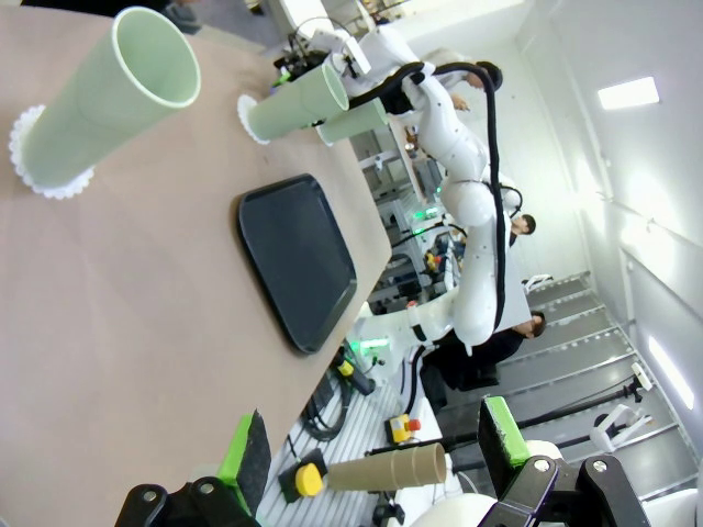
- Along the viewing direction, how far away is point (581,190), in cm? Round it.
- 441 centimeters
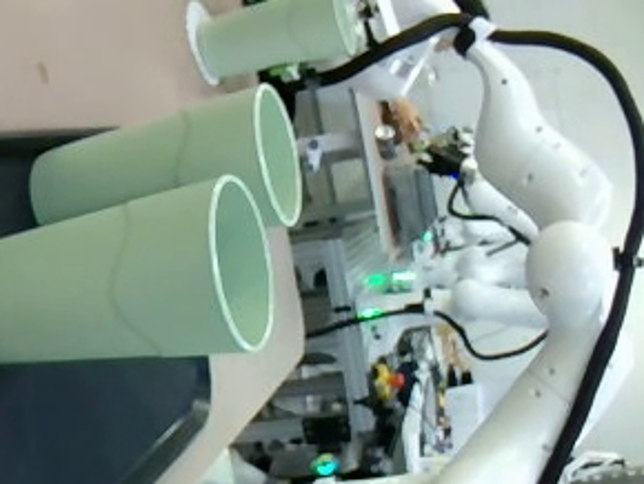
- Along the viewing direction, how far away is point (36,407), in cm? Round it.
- 46 centimeters
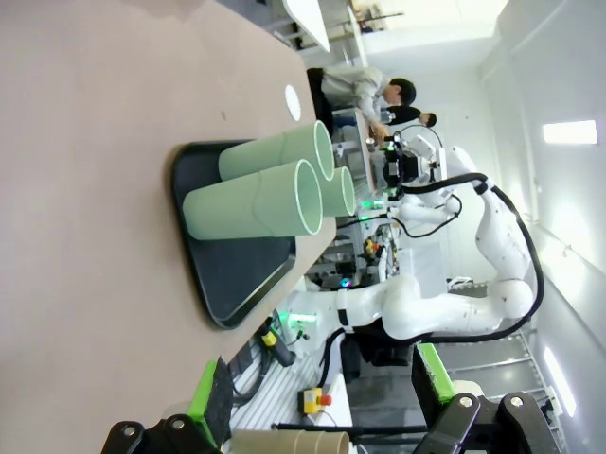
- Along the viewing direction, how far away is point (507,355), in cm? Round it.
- 352 centimeters
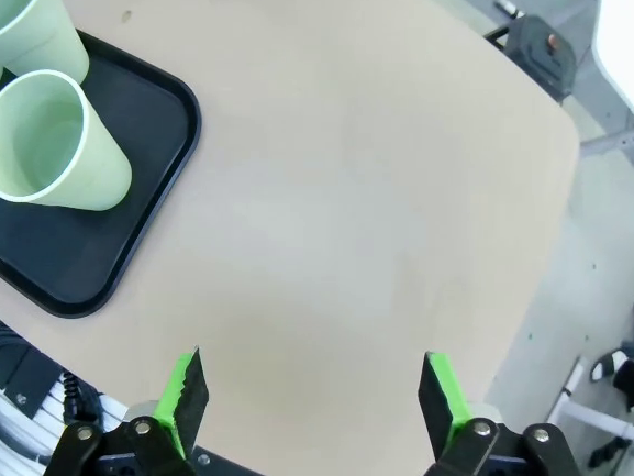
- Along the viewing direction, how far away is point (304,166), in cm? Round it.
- 40 centimeters
